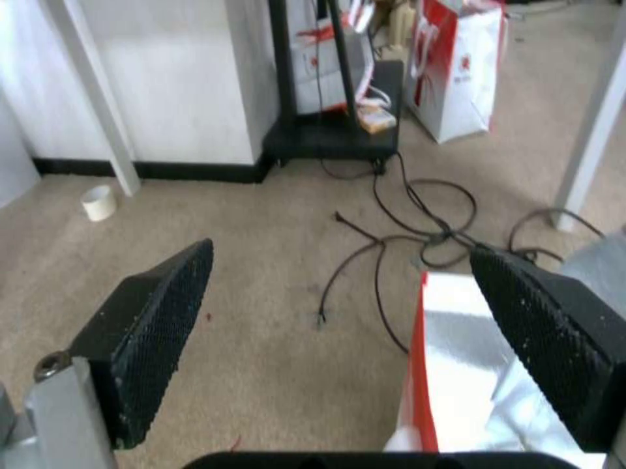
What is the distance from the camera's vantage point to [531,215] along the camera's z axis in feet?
2.48

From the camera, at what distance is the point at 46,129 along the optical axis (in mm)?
1108

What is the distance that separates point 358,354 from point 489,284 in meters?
0.49

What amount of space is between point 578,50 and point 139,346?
6.918 ft

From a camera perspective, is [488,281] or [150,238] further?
[150,238]

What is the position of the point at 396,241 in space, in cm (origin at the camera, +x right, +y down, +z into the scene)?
(20.0, 1.1, 75.4)

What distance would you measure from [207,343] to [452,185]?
2.332ft

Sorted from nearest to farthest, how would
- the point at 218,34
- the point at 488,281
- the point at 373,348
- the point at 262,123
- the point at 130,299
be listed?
the point at 130,299, the point at 488,281, the point at 373,348, the point at 218,34, the point at 262,123

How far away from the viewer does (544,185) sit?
85.5 cm

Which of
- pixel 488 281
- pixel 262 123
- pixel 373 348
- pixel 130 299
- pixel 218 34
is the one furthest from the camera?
pixel 262 123

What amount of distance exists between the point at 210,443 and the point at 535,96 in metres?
1.44

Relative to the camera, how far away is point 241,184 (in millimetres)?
1004

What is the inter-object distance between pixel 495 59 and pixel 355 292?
2.584 ft

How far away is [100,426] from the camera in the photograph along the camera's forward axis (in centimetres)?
6.3

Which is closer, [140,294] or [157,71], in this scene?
[140,294]

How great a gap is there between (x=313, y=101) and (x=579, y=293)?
982mm

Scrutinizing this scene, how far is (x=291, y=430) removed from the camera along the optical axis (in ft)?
1.61

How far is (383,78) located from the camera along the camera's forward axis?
1258 millimetres

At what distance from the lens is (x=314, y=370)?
1.839 ft

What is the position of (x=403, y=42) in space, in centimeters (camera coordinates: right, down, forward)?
(53.6, -85.9, 185.9)

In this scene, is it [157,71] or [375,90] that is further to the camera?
[375,90]

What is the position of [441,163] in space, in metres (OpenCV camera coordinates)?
(0.402, -0.169, 0.981)

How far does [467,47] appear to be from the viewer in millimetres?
926
